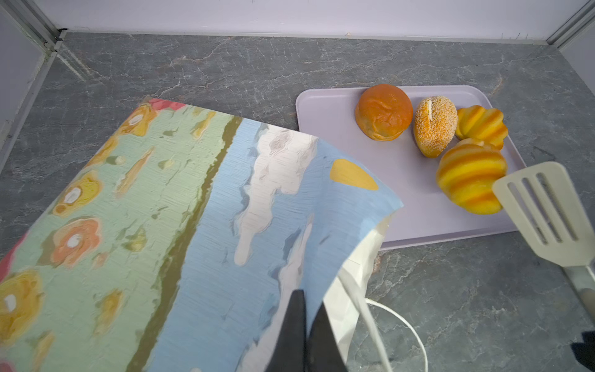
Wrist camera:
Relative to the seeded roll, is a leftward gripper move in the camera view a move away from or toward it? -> away from
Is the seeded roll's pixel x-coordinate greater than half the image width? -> yes
